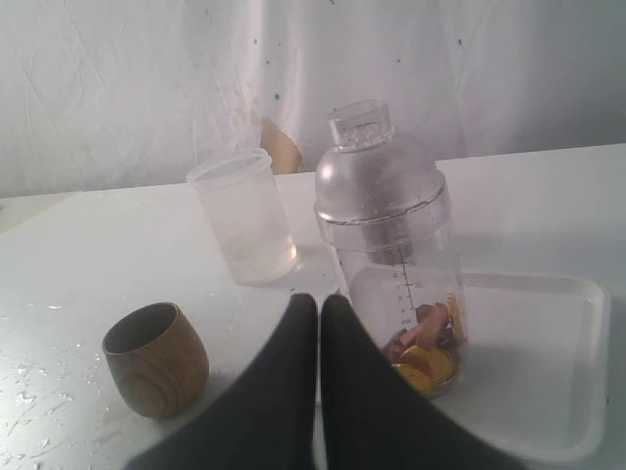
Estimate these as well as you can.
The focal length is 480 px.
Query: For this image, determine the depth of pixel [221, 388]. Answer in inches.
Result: 16.8 in.
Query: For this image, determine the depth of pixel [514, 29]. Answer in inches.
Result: 26.5 in.
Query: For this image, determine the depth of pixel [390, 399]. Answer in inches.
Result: 2.9 in.
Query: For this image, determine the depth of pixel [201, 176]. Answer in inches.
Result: 21.2 in.
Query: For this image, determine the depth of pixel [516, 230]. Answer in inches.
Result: 20.3 in.
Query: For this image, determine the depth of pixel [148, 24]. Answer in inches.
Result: 39.3 in.
